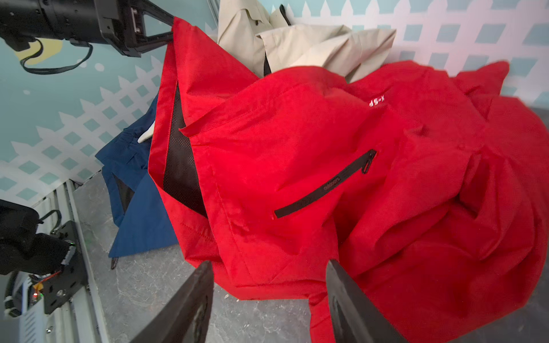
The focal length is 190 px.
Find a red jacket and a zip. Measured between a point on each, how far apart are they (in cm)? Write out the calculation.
Red jacket: at (389, 173), depth ≈ 24.7 cm
Zip: at (361, 165), depth ≈ 29.9 cm
Offset across the image ≈ 1.6 cm
Depth offset = 29.9 − 24.7 = 5.2 cm
Distance = √(offset across the image² + depth offset²) = √(1.6² + 5.2²) = 5.4 cm
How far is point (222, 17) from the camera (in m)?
0.447
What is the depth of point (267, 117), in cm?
25.7
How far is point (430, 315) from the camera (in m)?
0.196
